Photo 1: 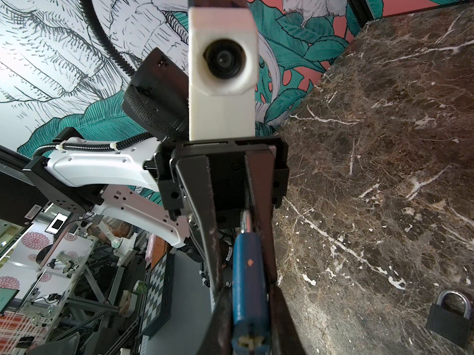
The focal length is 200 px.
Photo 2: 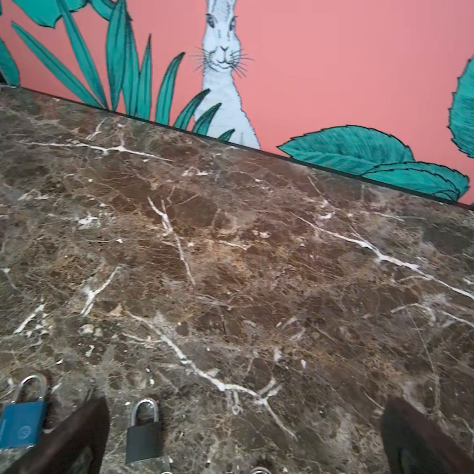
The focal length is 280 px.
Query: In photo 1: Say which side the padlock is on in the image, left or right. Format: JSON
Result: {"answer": "right"}
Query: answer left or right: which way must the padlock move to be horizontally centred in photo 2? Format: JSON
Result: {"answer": "right"}
